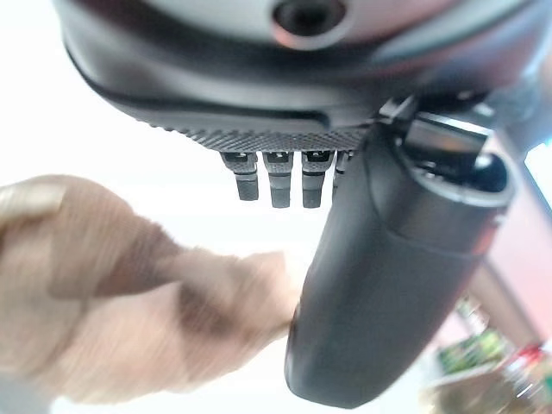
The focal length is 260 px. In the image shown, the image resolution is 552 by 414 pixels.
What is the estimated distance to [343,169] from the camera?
115 millimetres

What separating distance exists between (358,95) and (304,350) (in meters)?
0.079

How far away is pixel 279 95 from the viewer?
0.173 ft

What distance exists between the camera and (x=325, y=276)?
0.072 meters

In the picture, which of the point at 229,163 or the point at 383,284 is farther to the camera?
the point at 229,163

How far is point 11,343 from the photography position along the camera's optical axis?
0.094m

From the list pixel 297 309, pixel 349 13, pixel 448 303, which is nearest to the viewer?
pixel 349 13

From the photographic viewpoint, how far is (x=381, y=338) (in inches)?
2.91

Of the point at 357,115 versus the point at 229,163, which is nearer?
the point at 357,115

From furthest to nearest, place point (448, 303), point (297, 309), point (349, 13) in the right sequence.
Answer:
point (297, 309)
point (448, 303)
point (349, 13)

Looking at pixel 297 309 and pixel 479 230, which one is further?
pixel 297 309

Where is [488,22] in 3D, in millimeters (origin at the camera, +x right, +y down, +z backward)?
(32, -31, -41)

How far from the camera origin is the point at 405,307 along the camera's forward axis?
63 mm

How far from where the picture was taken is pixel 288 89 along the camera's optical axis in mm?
51

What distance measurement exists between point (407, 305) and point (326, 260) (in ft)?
0.072

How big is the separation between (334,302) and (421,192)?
0.130 feet

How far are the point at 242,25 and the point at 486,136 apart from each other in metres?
0.049

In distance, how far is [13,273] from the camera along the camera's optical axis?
97 millimetres

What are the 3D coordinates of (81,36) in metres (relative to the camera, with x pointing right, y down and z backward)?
(-0.037, -0.032, -0.045)

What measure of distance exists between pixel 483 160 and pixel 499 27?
24 mm

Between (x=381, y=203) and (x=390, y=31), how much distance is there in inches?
1.16

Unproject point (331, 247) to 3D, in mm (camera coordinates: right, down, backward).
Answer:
(11, 8, -68)

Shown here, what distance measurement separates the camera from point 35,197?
100 mm
